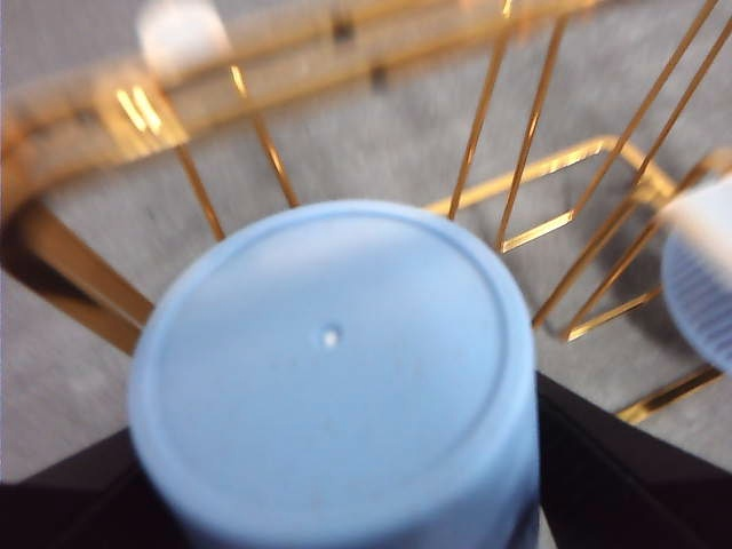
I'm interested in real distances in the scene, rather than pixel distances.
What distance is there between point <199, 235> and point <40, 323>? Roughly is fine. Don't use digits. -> Nine centimetres.
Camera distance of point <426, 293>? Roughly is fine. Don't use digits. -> Eight centimetres.
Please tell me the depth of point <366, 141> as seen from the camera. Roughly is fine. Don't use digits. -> Thirty-one centimetres.
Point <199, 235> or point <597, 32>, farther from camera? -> Point <597, 32>.
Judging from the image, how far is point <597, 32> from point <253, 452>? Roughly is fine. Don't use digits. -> Thirty-seven centimetres.
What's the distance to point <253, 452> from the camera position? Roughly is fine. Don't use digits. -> Seven centimetres.
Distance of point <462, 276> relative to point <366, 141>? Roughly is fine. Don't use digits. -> Twenty-four centimetres.
